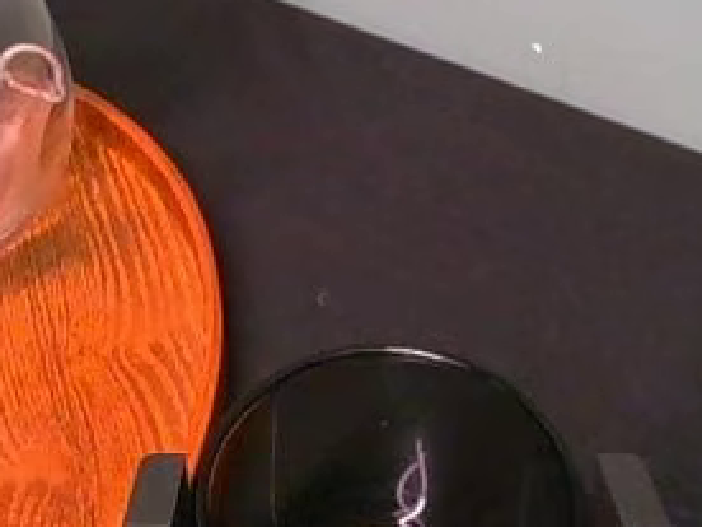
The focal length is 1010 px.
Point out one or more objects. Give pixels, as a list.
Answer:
- glass [392, 497]

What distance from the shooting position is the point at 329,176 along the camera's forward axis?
34.1cm

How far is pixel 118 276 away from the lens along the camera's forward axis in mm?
298

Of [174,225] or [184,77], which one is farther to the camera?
[184,77]

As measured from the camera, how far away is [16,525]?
235mm

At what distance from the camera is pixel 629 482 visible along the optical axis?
0.563 ft

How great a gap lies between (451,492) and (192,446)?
0.245 feet

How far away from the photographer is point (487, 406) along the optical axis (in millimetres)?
190

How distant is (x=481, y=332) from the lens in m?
0.285

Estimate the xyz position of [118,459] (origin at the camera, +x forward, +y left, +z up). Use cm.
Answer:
(24.8, 5.7, -4.7)

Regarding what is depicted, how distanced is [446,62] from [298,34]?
0.215ft

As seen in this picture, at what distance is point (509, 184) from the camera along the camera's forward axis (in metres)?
0.336

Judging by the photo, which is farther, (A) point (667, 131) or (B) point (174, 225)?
(A) point (667, 131)

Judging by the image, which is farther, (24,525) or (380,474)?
(24,525)

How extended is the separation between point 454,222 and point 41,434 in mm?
140

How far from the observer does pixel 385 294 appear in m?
0.296

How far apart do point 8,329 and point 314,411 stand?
0.126 meters

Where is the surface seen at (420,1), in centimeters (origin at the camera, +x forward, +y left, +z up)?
(39.5, -2.8, 10.5)
